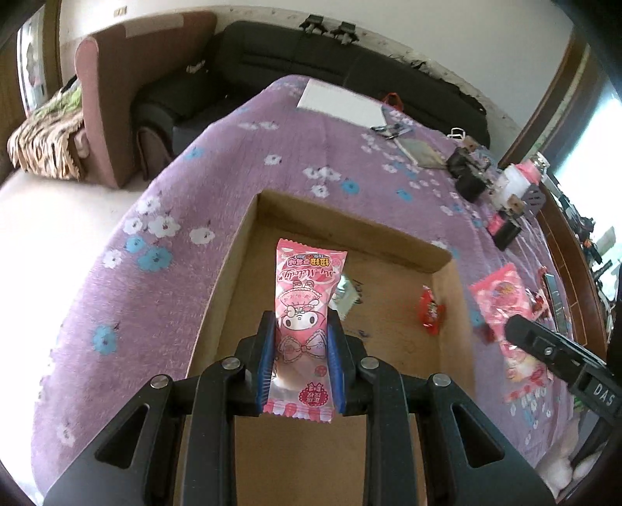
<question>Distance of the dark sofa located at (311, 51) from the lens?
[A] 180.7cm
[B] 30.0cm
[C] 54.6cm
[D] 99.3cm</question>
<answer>[D]</answer>
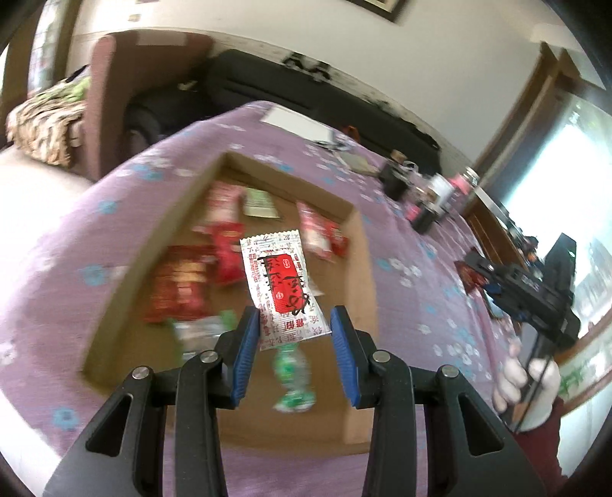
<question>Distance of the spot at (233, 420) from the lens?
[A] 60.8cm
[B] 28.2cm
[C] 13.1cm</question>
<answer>[C]</answer>
